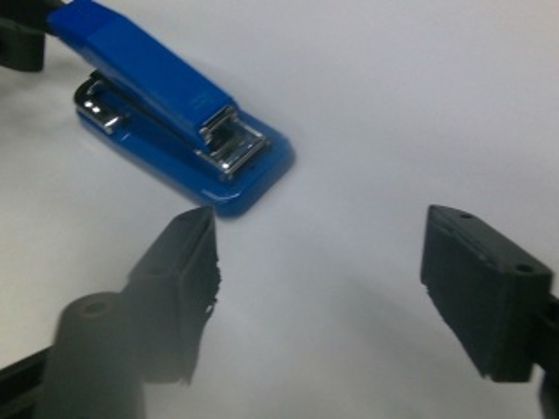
> Can you tell me which is farther away, the spot at pixel (114, 74) or the spot at pixel (358, 355)?
the spot at pixel (114, 74)
> How far are the stapler at (170, 86) and the spot at pixel (296, 330) from each other?
about 11.3 centimeters
> How far does the camera sit from the stapler at (170, 86)?
about 16.3 centimeters
> Check if the spot at pixel (296, 330) is closer to camera than the spot at pixel (465, 138).
yes
